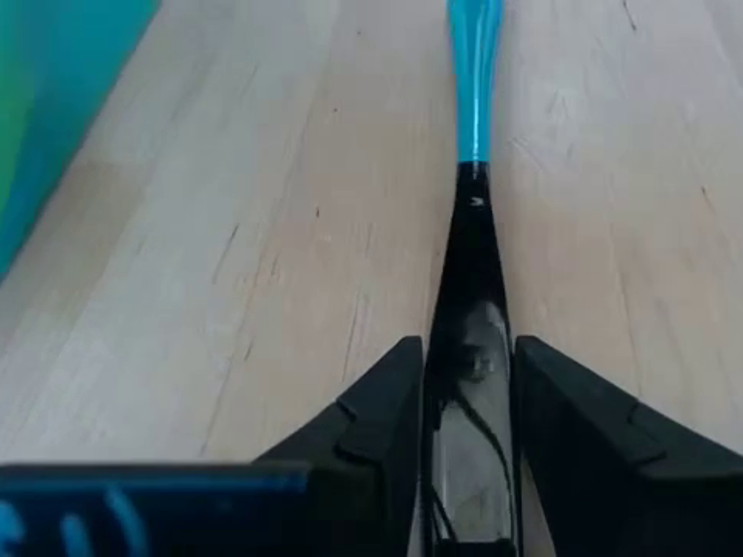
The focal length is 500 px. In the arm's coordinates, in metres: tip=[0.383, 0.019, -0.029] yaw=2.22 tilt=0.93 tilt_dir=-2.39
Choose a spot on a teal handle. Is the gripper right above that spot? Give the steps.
Teal handle: at (480, 51)
Where the gripper would land: (476, 362)
Gap right in the image: about 0.006 m
Gap up in the image: about 0.086 m
Image right, in the arm's axes = (cos(yaw), sin(yaw)) = (cos(2.22), sin(2.22)) = (-0.605, 0.797)
Image up, in the arm's axes = (-sin(yaw), cos(yaw)) = (-0.797, -0.605)
Move = gap right * image right + gap up * image up = 0.006 * (-0.605, 0.797) + 0.086 * (-0.797, -0.605) = (-0.072, -0.047) m
Goal = tip + move = (0.383, 0.019) + (-0.072, -0.047) = (0.311, -0.028) m
Length of the move = sqrt((-0.072)^2 + (-0.047)^2) = 0.086 m
Lined up (within 0.02 m)? 0.086 >= 0.02, so no
